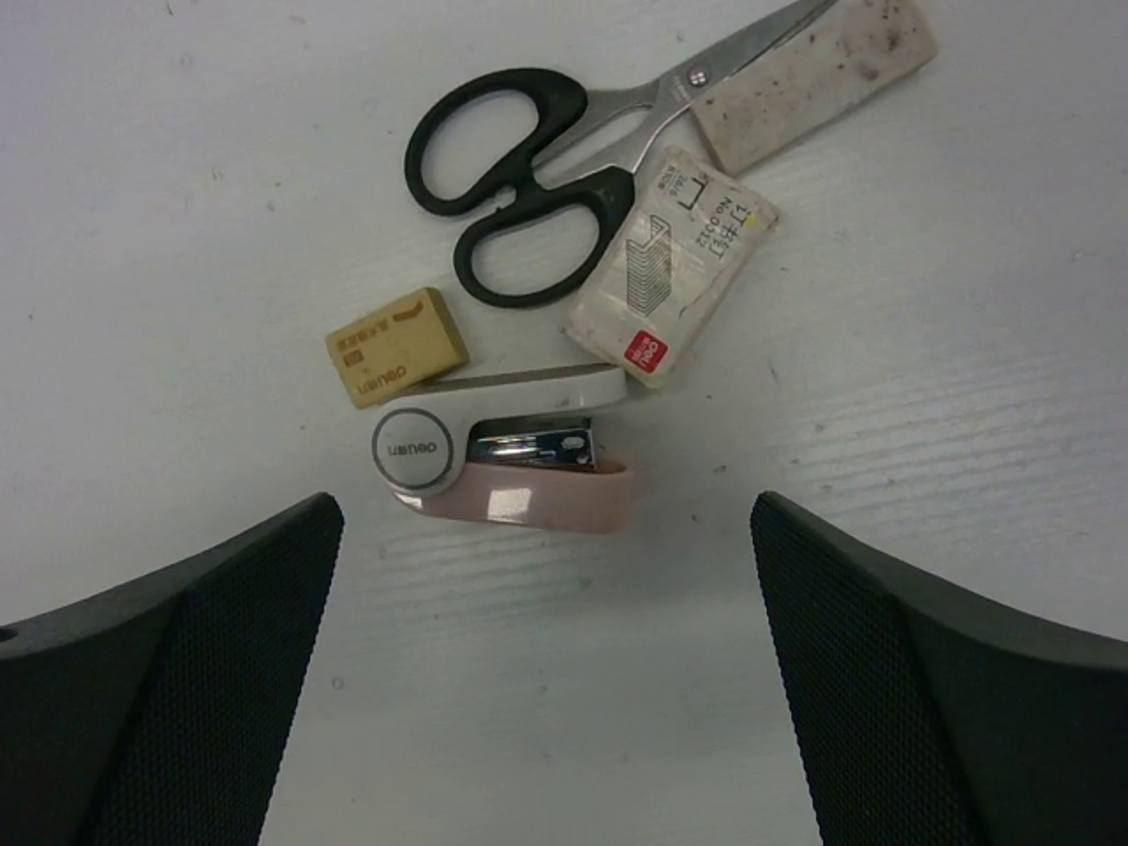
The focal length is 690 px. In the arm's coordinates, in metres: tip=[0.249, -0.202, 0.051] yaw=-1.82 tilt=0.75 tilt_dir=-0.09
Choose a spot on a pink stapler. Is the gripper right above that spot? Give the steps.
Pink stapler: pixel (503, 467)
Going straight down, the gripper lands at: (555, 516)
Offset right in the image ≈ -0.012 m
Offset up in the image ≈ 0.012 m
Image right, in the arm's axes = (cos(yaw), sin(yaw)) = (cos(-1.82), sin(-1.82)) = (-0.247, -0.969)
Image up, in the arm's axes = (-sin(yaw), cos(yaw)) = (0.969, -0.247)
Move = offset right × image right + offset up × image up = -0.012 × (-0.247, -0.969) + 0.012 × (0.969, -0.247) = (0.015, 0.009) m
Target = tip + move = (0.249, -0.202) + (0.015, 0.009) = (0.264, -0.193) m
Distance to move = √(0.015² + 0.009²) = 0.017 m
Lined up (within 0.02 m)? 0.017 < 0.02, so yes
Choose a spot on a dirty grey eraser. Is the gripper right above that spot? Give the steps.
Dirty grey eraser: pixel (811, 80)
Going straight down, the gripper lands at: (555, 516)
Offset right in the image ≈ 0.060 m
Offset up in the image ≈ 0.105 m
Image right, in the arm's axes = (cos(yaw), sin(yaw)) = (cos(-1.82), sin(-1.82)) = (-0.247, -0.969)
Image up, in the arm's axes = (-sin(yaw), cos(yaw)) = (0.969, -0.247)
Move = offset right × image right + offset up × image up = 0.060 × (-0.247, -0.969) + 0.105 × (0.969, -0.247) = (0.087, -0.084) m
Target = tip + move = (0.249, -0.202) + (0.087, -0.084) = (0.336, -0.286) m
Distance to move = √(0.087² + (-0.084)²) = 0.121 m
Lined up (within 0.02 m)? 0.121 ≥ 0.02, so no
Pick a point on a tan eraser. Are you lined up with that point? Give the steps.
Tan eraser: pixel (397, 348)
Going straight down, the gripper lands at: (555, 516)
Offset right in the image ≈ -0.043 m
Offset up in the image ≈ 0.042 m
Image right, in the arm's axes = (cos(yaw), sin(yaw)) = (cos(-1.82), sin(-1.82)) = (-0.247, -0.969)
Image up, in the arm's axes = (-sin(yaw), cos(yaw)) = (0.969, -0.247)
Move = offset right × image right + offset up × image up = -0.043 × (-0.247, -0.969) + 0.042 × (0.969, -0.247) = (0.051, 0.031) m
Target = tip + move = (0.249, -0.202) + (0.051, 0.031) = (0.300, -0.171) m
Distance to move = √(0.051² + 0.031²) = 0.060 m
Lined up (within 0.02 m)? 0.060 ≥ 0.02, so no
